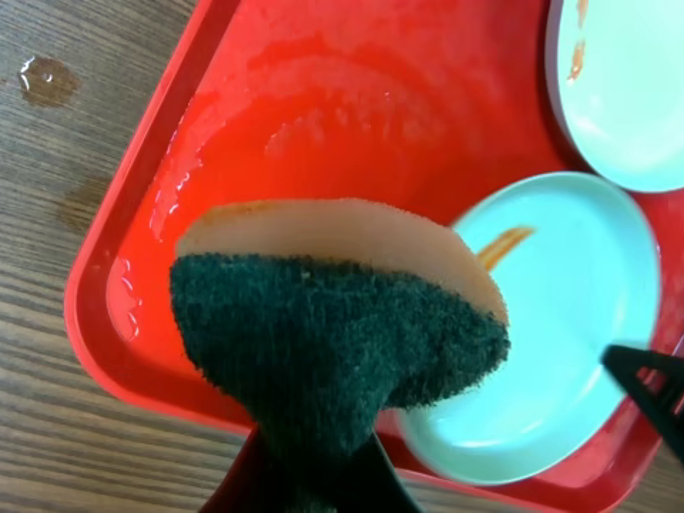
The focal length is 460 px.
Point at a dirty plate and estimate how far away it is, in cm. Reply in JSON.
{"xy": [576, 277], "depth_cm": 28.5}
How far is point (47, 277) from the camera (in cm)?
18.6
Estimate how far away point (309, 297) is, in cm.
6.7
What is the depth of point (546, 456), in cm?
30.2
